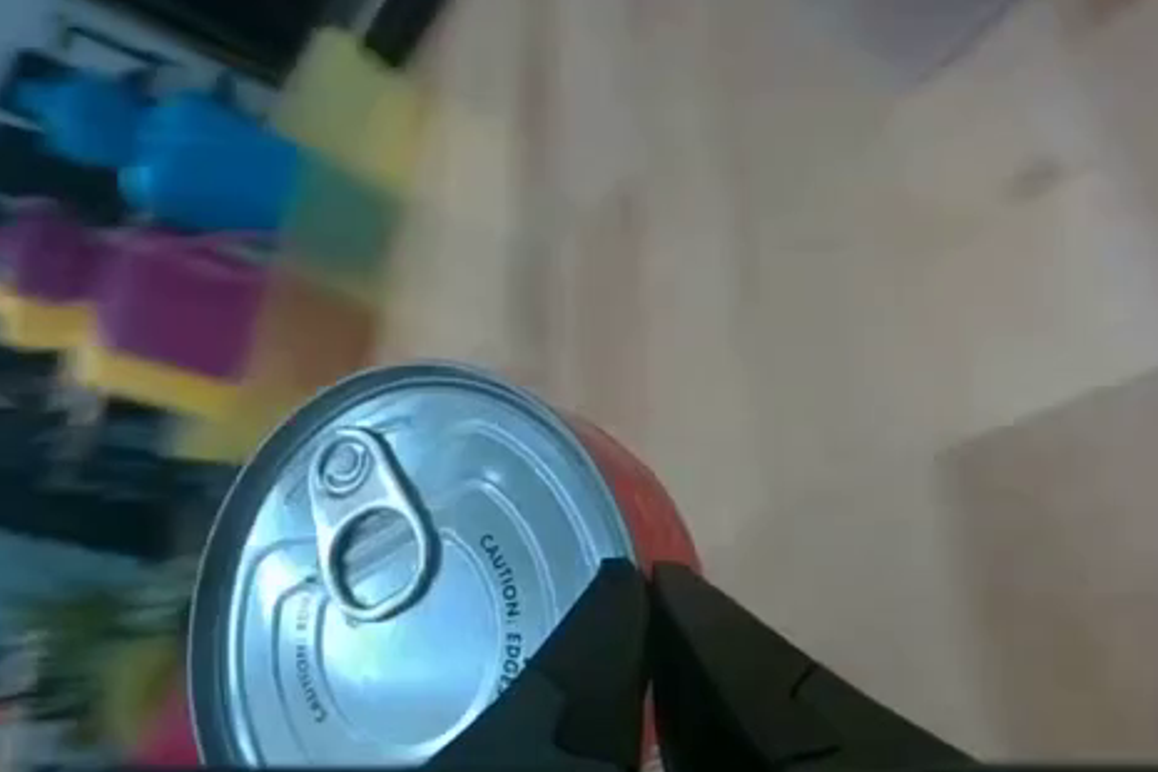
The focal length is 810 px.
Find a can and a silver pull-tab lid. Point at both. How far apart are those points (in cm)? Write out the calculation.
Can: at (434, 501), depth: about 13.2 cm
Silver pull-tab lid: at (357, 476), depth: about 13.7 cm
Difference in the image plane: about 1.5 cm
Depth difference = 13.7 - 13.2 = 0.5 cm
Distance = sqrt(difference in the image plane^2 + depth difference^2) = sqrt(1.5^2 + 0.5^2) = 1.6 cm
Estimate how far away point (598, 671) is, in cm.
7.3
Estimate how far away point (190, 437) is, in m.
0.54
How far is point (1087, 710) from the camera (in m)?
0.13
